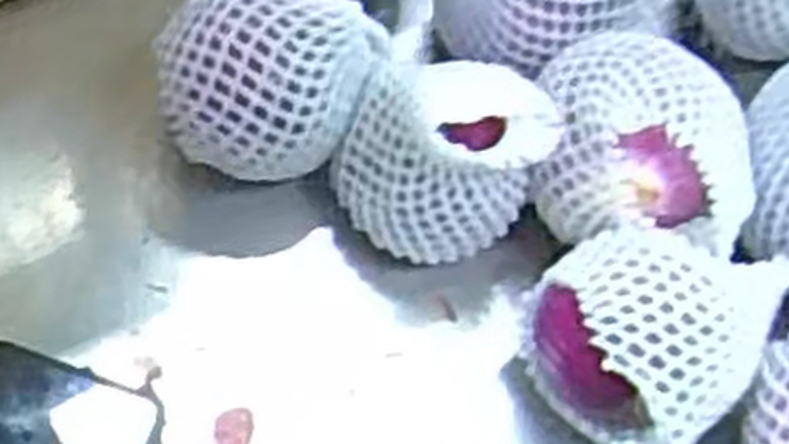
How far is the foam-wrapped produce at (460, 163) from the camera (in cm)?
52.0
